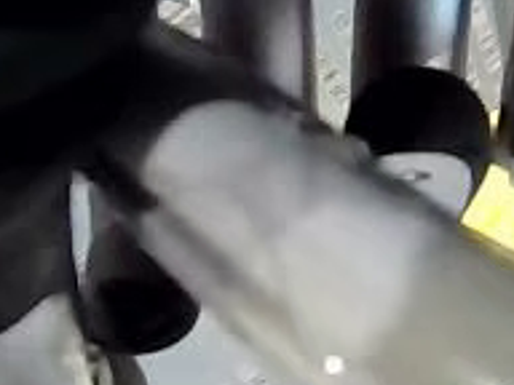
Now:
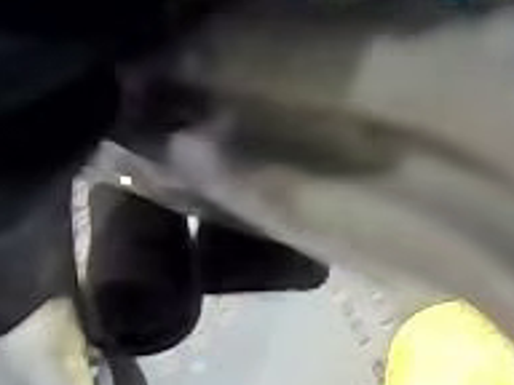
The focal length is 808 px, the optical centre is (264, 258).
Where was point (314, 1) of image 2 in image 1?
on the gripper
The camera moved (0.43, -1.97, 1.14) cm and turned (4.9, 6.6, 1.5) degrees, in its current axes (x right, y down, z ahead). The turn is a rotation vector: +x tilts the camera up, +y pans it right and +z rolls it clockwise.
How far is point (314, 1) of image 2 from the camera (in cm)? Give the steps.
Same point in image 1: it moves with the camera, so can't triangulate
Depth ≈ 7.7 cm
